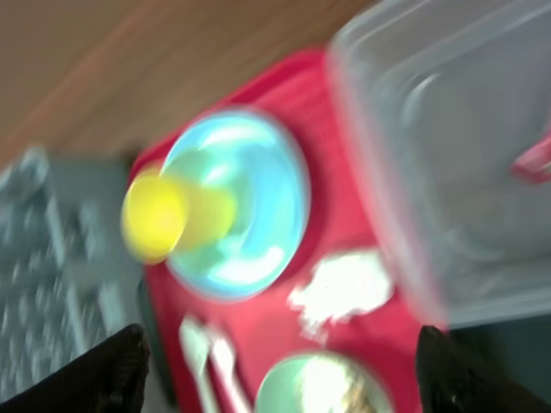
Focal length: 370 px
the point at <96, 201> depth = 43 centimetres
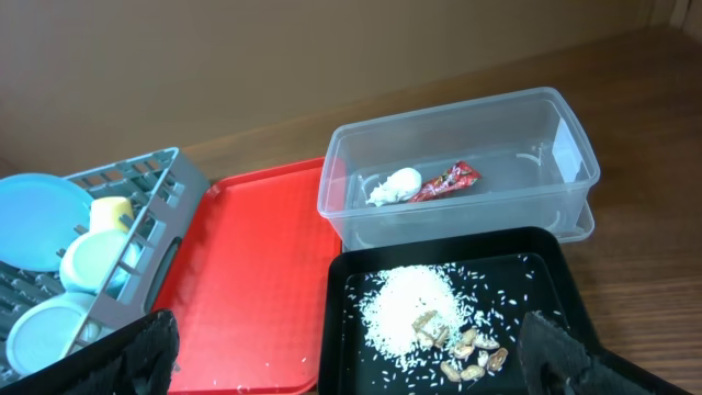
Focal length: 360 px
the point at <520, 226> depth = 43 centimetres
